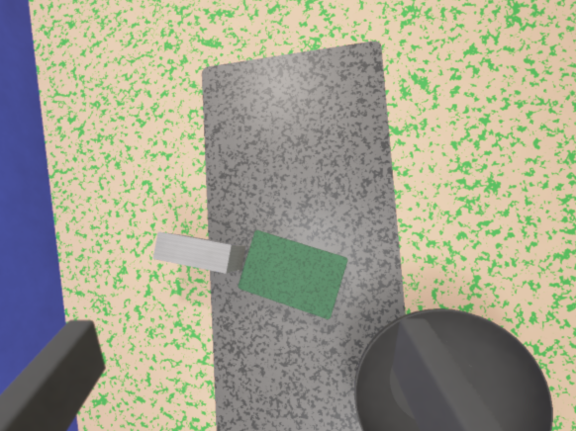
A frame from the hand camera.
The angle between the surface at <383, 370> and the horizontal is 26°.
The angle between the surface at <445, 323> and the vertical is 54°.
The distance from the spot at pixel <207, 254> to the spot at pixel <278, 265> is 3.2 inches.
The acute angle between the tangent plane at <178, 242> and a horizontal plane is 0°.
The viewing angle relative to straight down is 9°.
